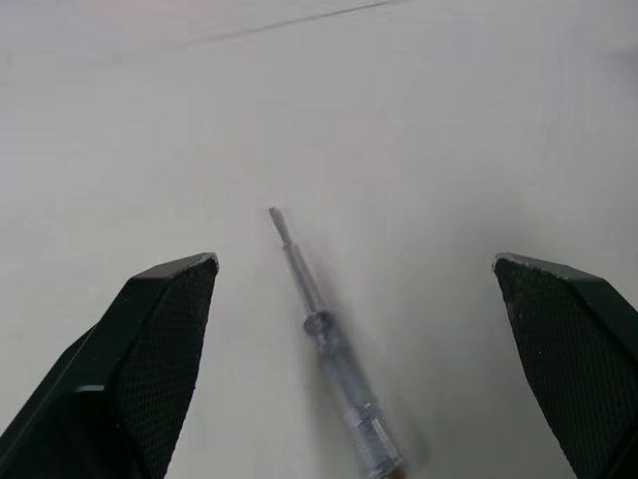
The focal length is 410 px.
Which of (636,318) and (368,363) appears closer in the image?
(636,318)

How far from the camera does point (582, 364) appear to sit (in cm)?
6.7

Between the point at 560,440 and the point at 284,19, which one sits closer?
the point at 560,440

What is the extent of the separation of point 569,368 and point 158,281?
74 millimetres

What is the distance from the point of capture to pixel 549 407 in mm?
76

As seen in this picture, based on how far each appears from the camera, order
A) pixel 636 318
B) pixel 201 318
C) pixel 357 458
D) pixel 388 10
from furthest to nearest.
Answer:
pixel 388 10
pixel 357 458
pixel 201 318
pixel 636 318

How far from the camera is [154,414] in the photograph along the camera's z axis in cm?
6.6

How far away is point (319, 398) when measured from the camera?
0.489ft

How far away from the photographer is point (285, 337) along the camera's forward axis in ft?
0.529

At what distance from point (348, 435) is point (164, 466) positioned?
8.6 cm

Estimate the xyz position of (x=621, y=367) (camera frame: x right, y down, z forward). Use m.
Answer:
(0.044, 0.019, 0.059)

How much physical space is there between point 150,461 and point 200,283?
3.5 centimetres

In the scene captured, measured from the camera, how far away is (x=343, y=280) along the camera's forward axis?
0.570 ft

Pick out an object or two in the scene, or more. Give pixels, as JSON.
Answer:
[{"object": "thin clear screwdriver", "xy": [326, 345]}]

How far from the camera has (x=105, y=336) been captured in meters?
0.061

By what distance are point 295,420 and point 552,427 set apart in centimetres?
9.1

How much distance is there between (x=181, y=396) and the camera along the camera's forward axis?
77 mm

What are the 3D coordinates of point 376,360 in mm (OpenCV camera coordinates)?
(22, 46, 156)
